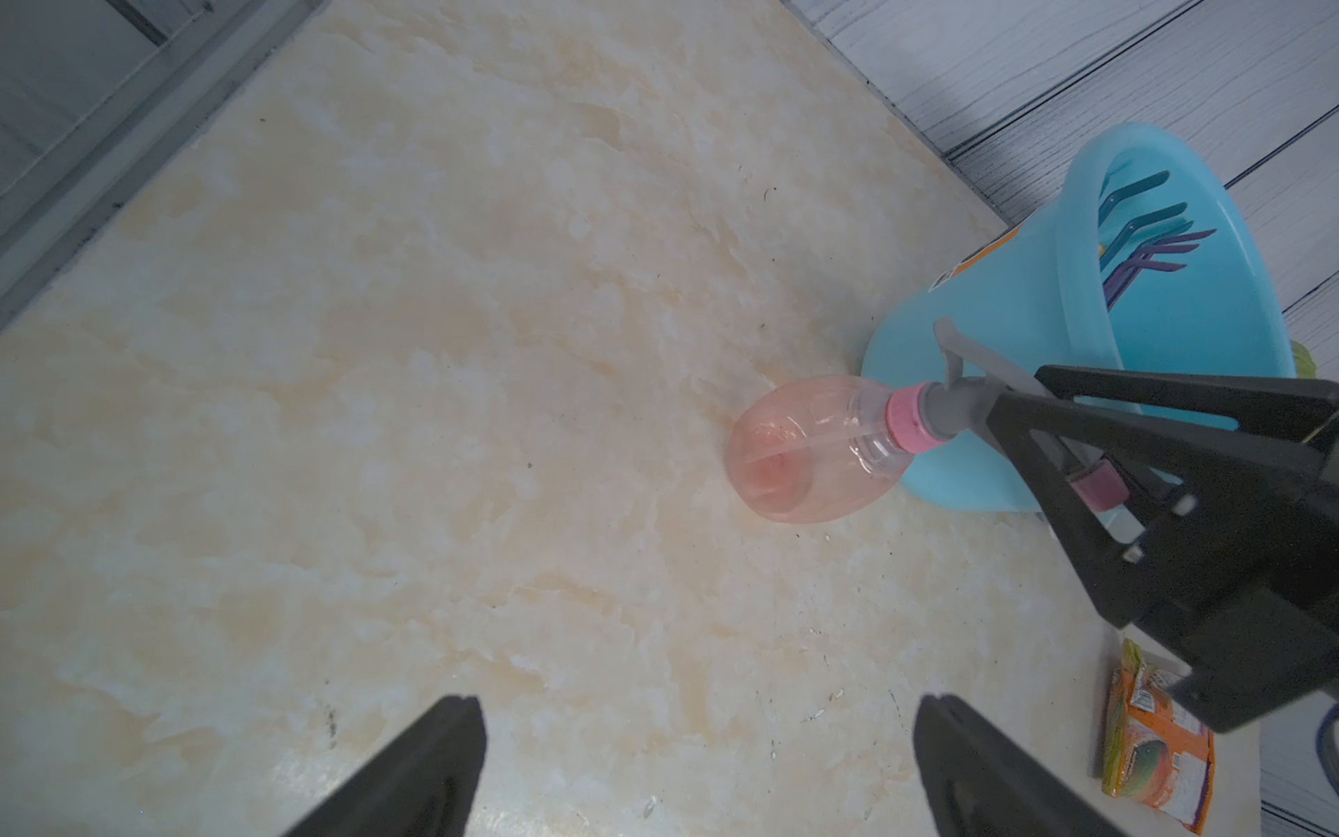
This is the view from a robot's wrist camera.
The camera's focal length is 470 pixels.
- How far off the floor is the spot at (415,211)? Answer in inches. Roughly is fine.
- roughly 0 in
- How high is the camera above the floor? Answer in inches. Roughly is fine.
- roughly 11 in
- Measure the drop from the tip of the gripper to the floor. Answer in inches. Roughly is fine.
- roughly 7 in
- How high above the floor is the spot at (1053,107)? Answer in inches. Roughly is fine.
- roughly 3 in
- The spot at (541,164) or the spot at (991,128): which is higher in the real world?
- the spot at (991,128)
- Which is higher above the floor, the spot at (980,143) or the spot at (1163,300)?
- the spot at (1163,300)
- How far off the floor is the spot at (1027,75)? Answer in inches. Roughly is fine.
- roughly 3 in
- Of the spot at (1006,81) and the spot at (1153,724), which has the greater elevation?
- the spot at (1006,81)
